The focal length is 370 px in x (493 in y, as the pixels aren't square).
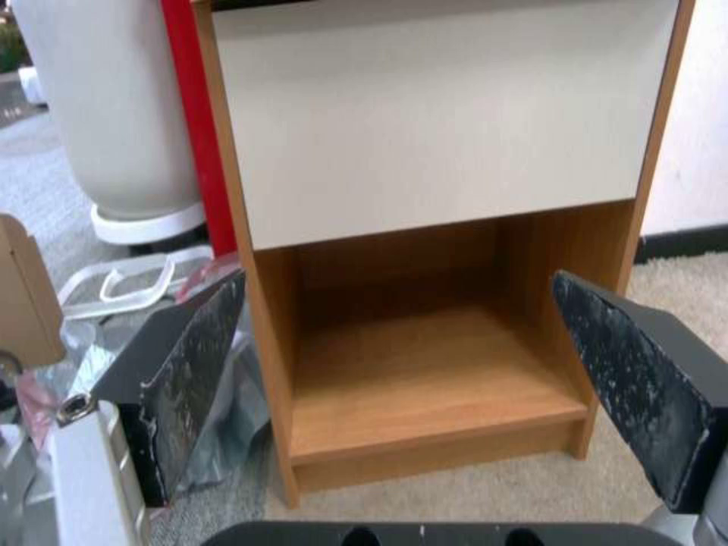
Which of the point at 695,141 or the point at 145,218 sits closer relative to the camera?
the point at 695,141

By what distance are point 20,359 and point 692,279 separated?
1.353 metres

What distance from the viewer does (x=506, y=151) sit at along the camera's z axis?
12.92 inches

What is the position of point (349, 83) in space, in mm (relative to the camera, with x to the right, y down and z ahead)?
(-11, -112, 293)

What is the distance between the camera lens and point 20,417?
0.597 meters

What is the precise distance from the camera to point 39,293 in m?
0.684

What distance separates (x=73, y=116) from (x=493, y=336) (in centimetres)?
94.0

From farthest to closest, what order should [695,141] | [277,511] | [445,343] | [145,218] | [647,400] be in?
[145,218]
[695,141]
[445,343]
[277,511]
[647,400]

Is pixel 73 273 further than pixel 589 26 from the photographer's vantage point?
Yes

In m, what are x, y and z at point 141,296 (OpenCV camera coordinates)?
(-0.506, 0.041, 0.839)

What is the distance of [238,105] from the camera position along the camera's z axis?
292 mm

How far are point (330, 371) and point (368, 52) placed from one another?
0.350 meters

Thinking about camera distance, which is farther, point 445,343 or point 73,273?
point 73,273

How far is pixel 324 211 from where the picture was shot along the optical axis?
33.2 centimetres

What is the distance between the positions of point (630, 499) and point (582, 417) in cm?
9.5

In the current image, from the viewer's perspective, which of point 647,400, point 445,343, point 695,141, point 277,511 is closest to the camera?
point 647,400

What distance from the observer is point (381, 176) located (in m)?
0.325

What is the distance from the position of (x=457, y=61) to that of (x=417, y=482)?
380 mm

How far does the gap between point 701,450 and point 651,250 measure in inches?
37.75

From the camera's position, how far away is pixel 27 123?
2511 mm

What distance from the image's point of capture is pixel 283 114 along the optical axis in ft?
0.977

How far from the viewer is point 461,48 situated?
291 millimetres

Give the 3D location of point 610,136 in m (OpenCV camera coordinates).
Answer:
(0.221, -0.092, 0.331)
